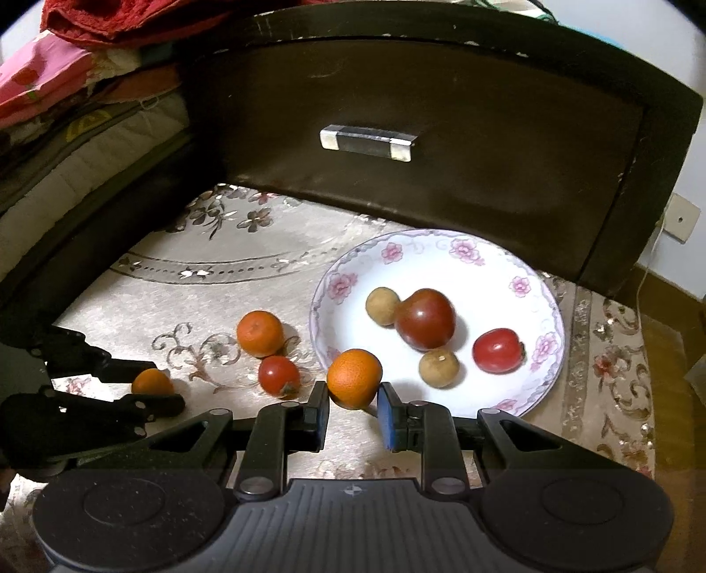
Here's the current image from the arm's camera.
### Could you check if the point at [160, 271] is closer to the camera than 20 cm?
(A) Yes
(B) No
(B) No

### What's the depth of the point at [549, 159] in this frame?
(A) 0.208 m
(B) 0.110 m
(A) 0.208 m

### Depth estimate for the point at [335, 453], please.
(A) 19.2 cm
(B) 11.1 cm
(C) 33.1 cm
(A) 19.2 cm

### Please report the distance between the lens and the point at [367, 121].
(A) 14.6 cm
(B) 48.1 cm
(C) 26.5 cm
(C) 26.5 cm

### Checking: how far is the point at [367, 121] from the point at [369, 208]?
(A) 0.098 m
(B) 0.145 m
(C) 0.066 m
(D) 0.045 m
(A) 0.098 m

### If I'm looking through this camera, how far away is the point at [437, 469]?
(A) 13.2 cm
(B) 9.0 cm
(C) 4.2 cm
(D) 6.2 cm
(D) 6.2 cm

